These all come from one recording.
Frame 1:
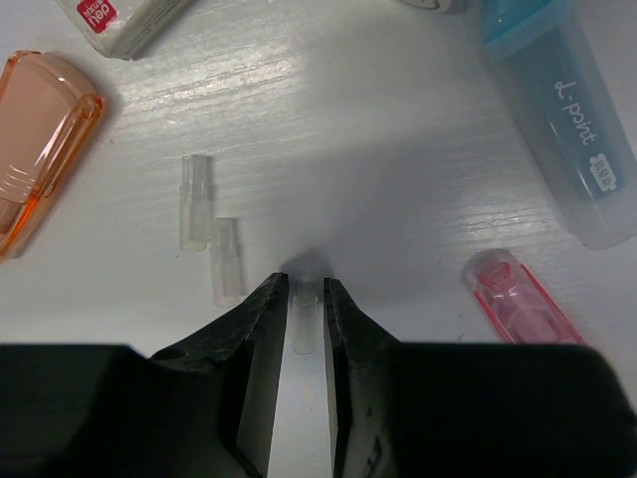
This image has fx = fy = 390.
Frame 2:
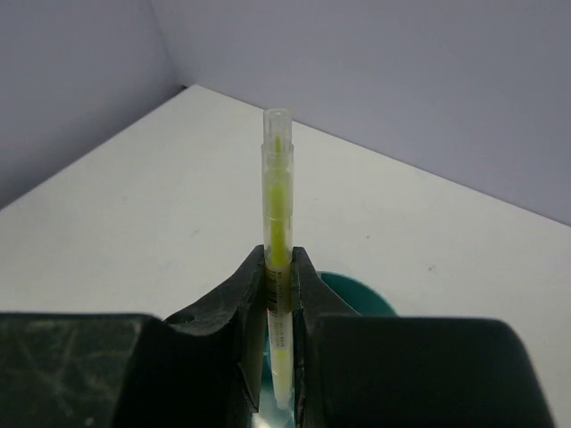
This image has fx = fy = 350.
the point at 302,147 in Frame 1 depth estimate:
13.2 cm
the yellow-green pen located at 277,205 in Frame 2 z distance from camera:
11.0 cm
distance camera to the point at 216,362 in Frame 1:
6.9 cm
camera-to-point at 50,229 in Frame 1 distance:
14.9 cm
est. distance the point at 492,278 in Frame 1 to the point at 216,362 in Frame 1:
10.8 cm
